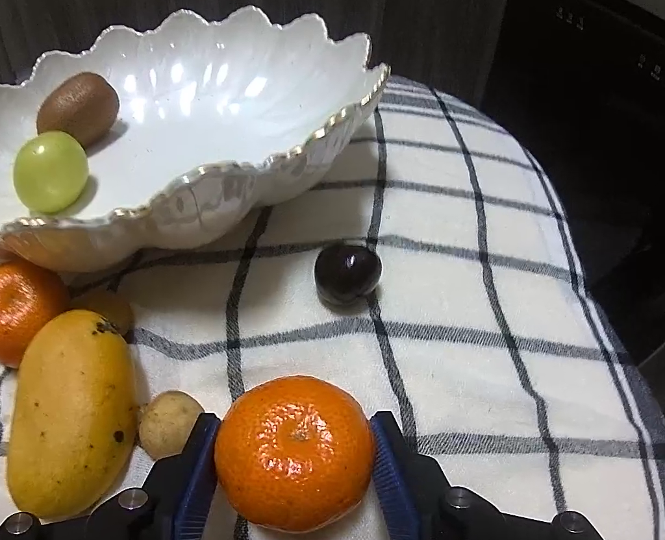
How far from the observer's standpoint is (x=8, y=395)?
0.410ft

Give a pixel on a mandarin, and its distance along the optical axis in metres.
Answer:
(295, 453), 0.090 metres

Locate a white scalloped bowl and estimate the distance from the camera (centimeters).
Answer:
(257, 65), 28.8 centimeters

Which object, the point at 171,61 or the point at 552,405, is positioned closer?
the point at 552,405

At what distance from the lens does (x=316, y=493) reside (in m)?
0.085

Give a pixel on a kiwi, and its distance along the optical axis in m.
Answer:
(78, 108), 0.213 m

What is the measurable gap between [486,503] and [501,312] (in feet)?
0.417

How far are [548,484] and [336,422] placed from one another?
0.101 m

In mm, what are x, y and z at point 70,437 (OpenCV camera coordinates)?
(-79, 49, 95)

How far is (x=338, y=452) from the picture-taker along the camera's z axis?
0.300 feet

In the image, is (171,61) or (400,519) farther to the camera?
(171,61)

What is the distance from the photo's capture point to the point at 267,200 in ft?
0.563

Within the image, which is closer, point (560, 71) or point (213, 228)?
point (213, 228)

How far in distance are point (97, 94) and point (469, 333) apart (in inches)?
10.65

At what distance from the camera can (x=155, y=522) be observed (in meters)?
0.061

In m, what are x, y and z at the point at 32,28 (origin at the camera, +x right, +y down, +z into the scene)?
(-0.575, -0.521, 0.525)

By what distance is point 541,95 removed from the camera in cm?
54.9

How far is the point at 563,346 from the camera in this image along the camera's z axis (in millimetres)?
171

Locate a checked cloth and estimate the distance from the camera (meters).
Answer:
(484,357), 0.164 meters

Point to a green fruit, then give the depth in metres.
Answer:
(50, 172), 0.177 metres

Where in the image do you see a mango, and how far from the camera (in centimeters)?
(75, 410), 10.0 centimeters

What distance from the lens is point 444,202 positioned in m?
0.235

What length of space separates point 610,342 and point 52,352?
0.256 meters
